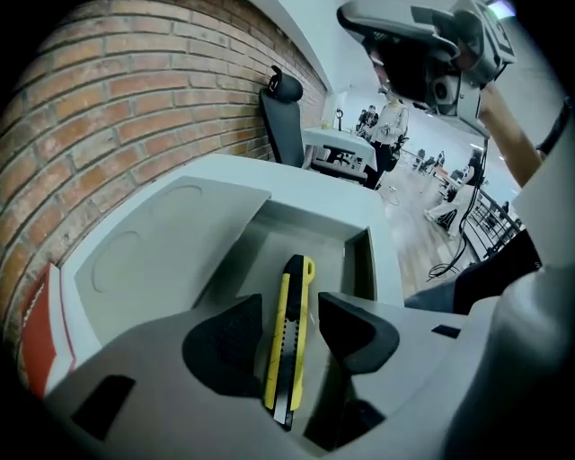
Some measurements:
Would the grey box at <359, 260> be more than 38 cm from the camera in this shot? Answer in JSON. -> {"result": false}
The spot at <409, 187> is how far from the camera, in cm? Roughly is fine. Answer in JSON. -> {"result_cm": 259}
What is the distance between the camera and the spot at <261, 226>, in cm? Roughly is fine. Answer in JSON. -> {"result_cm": 20}
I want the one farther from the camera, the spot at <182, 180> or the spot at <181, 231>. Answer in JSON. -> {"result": "spot at <182, 180>"}
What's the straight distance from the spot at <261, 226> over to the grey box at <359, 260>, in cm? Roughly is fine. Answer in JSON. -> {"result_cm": 15}
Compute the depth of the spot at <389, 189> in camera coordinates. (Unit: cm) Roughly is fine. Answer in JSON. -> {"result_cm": 225}
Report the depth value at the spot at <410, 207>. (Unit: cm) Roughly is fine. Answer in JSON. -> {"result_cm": 191}
